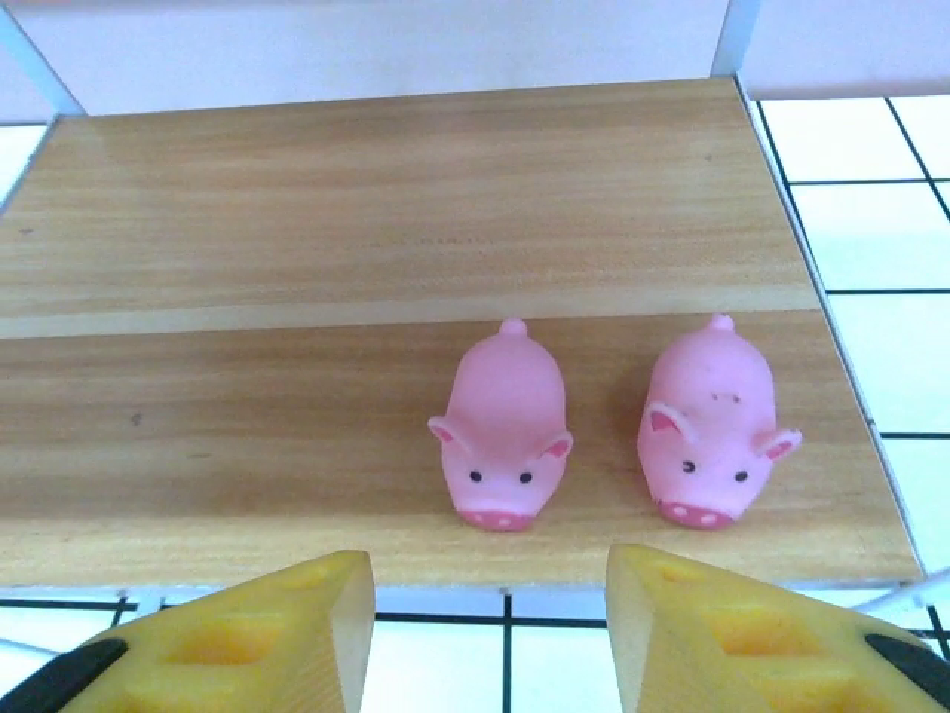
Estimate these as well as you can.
Suppose this photo were printed on window glass so it reads correctly from indoors. Seen from indoors, is the inner pig at (505, 431) to the right or left of the outer pig at (713, 424)?
left

Would the outer pig at (713, 424) have to move rightward in the image to sit directly above or below the inner pig at (505, 431)?
no

